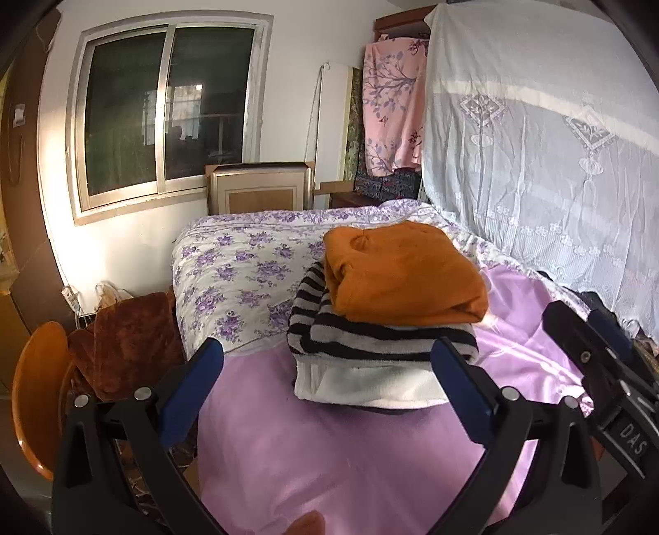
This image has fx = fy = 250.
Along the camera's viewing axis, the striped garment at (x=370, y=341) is 0.218 m out.
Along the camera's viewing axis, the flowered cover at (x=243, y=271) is 0.510 m out.
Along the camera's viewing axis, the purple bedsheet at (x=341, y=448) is 0.223 m out.
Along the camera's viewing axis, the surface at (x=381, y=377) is 0.245 m out.
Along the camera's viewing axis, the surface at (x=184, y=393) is 0.071 m out.
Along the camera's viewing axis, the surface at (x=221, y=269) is 0.506 m out.
